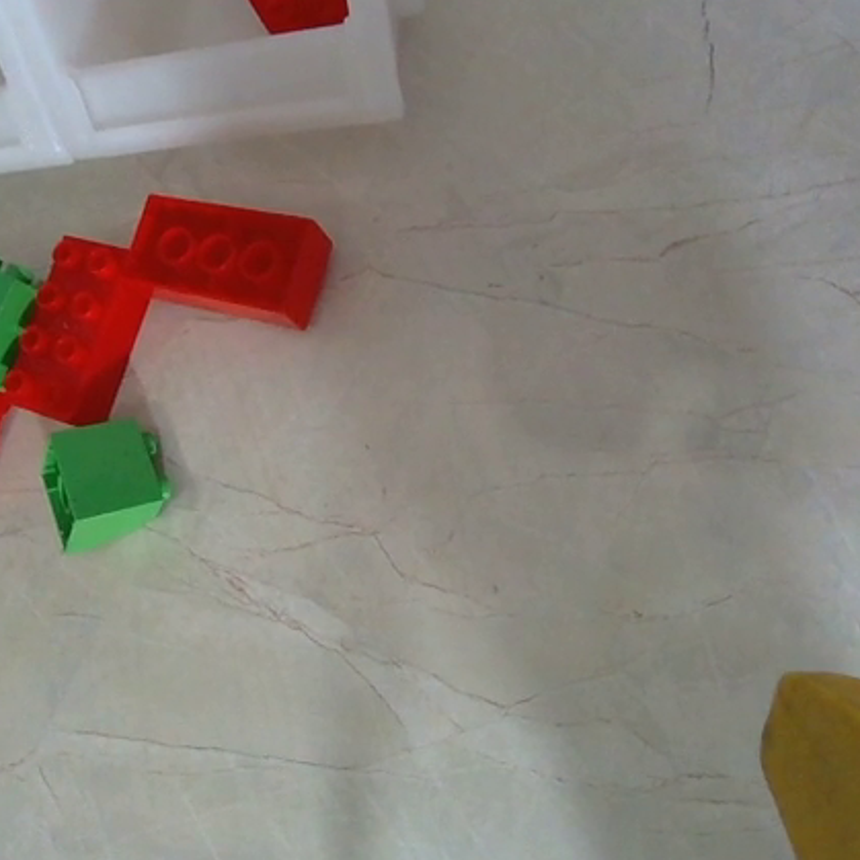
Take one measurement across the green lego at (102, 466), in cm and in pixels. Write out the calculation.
Real size ≈ 3.7 cm
Opposite edges: (91, 425), (121, 534)
Size in pixels = sqrt((121 - 91)^2 + (534 - 425)^2) = 113 px
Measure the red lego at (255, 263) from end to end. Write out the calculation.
Real size ≈ 6.7 cm
Opposite edges: (133, 239), (322, 277)
Size in pixels = sqrt((322 - 133)^2 + (277 - 239)^2) = 193 px
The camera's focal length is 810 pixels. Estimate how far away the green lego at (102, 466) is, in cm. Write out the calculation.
Depth = focal length * real size / size in pixels = 810 * 3.7 / 113 = 26.5 cm
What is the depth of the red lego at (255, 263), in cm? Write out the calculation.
Depth = focal length * real size / size in pixels = 810 * 6.7 / 193 = 28.1 cm
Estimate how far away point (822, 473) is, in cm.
21.1
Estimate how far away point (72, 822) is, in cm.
26.1
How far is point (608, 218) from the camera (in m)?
0.24
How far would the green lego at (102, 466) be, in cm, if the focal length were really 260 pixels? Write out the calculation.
Depth = focal length * real size / size in pixels = 260 * 3.7 / 113 = 8.5 cm
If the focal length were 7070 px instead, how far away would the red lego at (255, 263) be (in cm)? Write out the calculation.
Depth = focal length * real size / size in pixels = 7070 * 6.7 / 193 = 245.4 cm
